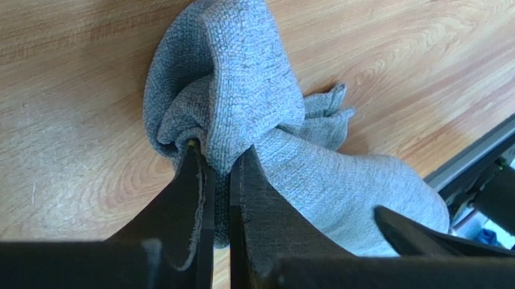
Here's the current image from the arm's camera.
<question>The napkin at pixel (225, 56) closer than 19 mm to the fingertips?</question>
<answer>no</answer>
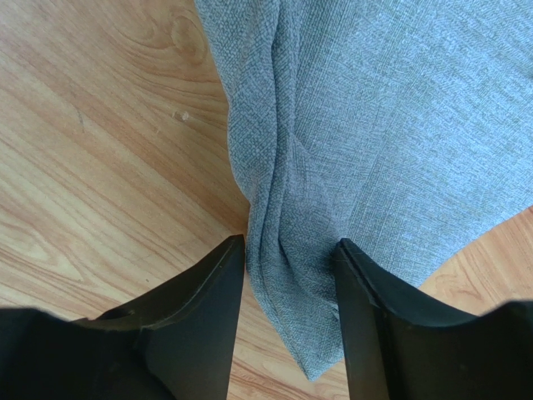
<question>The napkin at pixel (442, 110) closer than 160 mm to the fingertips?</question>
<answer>yes</answer>
